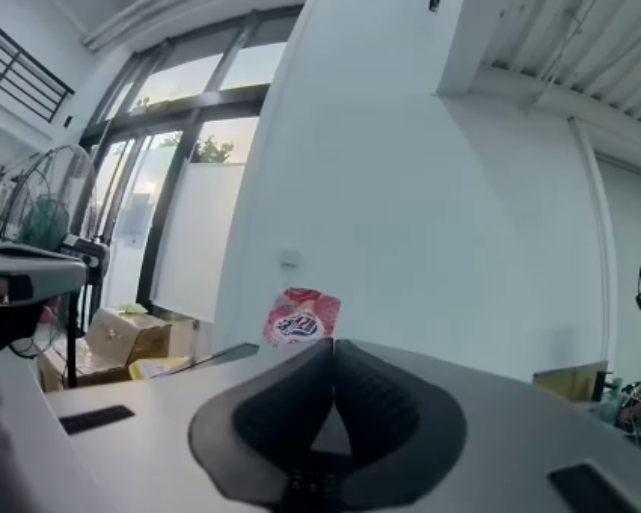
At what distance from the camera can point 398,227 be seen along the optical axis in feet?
3.74

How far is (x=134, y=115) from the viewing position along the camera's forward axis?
2113 mm

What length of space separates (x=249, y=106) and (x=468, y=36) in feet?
6.06

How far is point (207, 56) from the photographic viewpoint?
7.205 feet

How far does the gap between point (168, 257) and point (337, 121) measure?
1.72 metres

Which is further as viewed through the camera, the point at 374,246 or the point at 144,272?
the point at 144,272

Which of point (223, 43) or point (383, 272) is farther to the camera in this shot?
point (223, 43)

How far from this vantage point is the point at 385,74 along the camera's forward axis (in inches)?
50.90

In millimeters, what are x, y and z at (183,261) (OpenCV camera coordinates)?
(-1117, 63, 1736)

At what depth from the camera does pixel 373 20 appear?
1.41m

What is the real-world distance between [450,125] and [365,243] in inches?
37.13

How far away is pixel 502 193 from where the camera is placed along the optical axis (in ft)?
3.49

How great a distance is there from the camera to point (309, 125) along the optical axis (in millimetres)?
1322

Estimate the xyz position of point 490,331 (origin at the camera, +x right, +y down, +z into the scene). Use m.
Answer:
(0.861, 0.406, 0.991)

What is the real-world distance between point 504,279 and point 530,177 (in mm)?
691

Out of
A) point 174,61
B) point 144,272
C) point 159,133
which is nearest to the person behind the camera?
point 144,272

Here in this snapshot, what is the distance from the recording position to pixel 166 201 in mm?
1857
